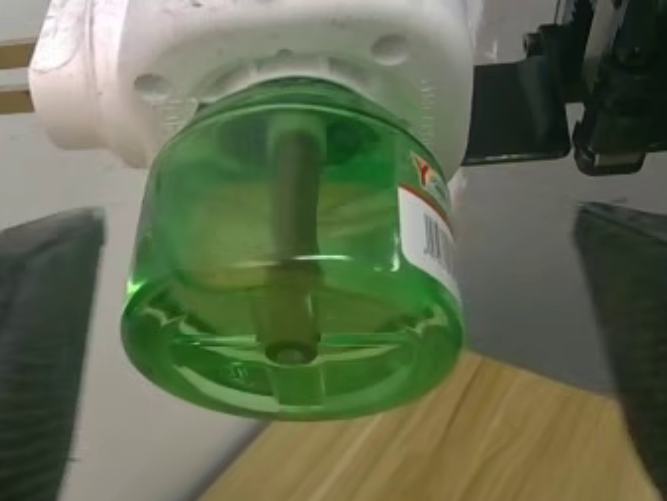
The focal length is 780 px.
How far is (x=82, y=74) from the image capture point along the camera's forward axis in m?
0.107

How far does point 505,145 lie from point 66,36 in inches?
3.25

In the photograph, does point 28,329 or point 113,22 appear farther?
point 113,22

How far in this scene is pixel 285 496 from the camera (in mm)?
428

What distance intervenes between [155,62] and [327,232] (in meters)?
0.034

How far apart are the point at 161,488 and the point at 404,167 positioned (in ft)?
1.293

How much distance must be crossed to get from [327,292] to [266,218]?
0.011 meters

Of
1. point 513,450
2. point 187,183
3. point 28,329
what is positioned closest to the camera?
point 28,329

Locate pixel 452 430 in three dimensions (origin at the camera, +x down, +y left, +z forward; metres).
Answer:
(0.107, -0.070, 0.483)

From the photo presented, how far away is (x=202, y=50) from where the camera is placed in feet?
0.319

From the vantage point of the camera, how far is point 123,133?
11.0 centimetres

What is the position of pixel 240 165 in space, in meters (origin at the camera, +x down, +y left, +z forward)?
(-0.010, 0.011, 0.092)

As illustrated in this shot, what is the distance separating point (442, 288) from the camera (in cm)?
9.1

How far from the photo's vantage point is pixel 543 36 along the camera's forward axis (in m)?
0.149

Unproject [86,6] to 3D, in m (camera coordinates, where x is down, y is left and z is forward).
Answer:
(-0.036, 0.037, 0.111)

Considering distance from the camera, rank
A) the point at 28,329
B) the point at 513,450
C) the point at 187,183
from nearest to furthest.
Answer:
1. the point at 28,329
2. the point at 187,183
3. the point at 513,450

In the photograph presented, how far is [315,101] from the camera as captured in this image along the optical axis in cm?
9.4

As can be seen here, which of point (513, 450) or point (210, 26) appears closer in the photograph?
point (210, 26)

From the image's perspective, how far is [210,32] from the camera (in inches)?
3.76

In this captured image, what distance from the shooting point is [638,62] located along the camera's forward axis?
0.113 m

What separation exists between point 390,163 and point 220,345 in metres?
0.031
